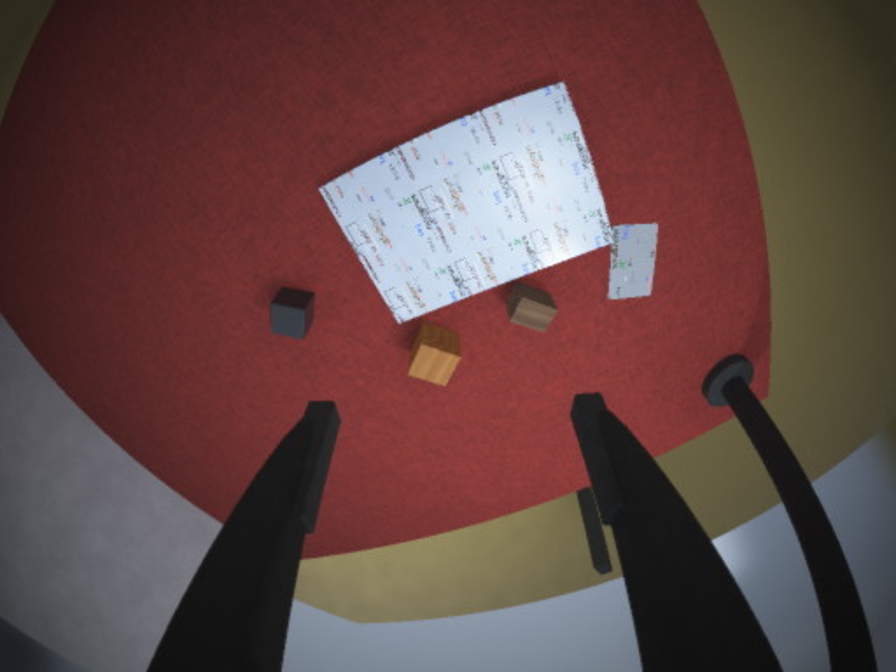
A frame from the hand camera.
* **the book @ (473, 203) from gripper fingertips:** 0.261 meters.
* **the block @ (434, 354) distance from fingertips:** 0.275 meters.
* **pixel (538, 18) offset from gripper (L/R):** Right: 0.075 meters.
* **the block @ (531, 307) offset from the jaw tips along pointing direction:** 0.236 meters.
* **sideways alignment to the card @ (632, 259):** Right: 0.194 meters.
